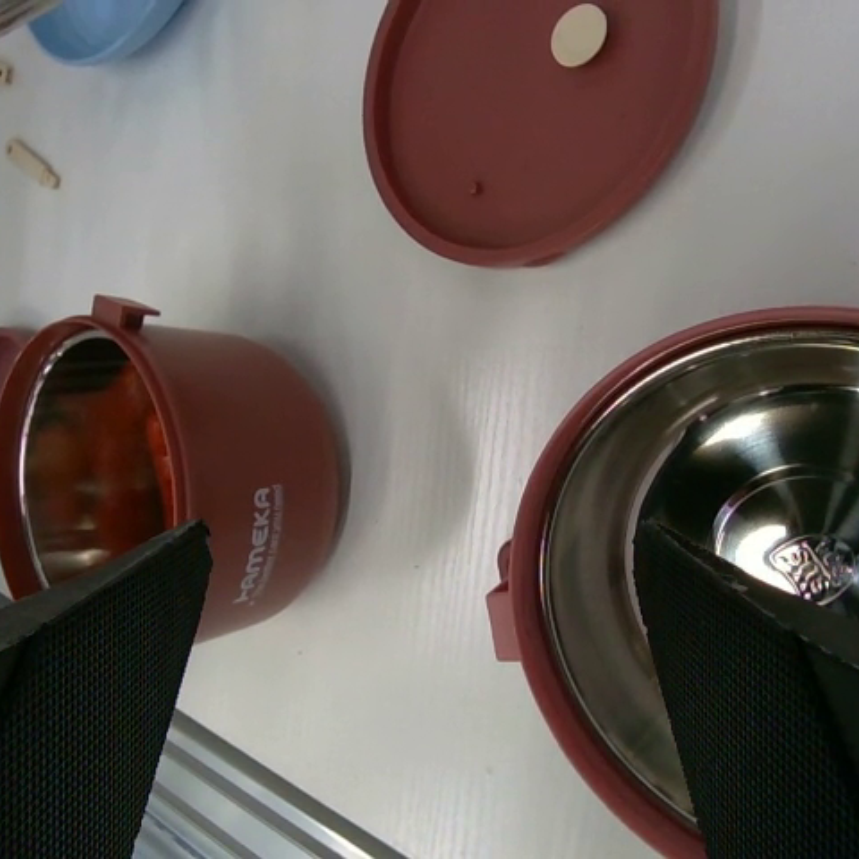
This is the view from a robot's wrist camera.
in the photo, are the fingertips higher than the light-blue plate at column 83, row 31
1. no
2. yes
1. no
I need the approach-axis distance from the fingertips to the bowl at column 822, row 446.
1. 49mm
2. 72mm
1. 49mm
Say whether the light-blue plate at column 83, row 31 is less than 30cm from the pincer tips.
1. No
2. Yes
1. No
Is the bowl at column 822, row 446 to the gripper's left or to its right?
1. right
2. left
1. right
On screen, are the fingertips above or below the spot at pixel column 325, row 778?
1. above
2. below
1. above
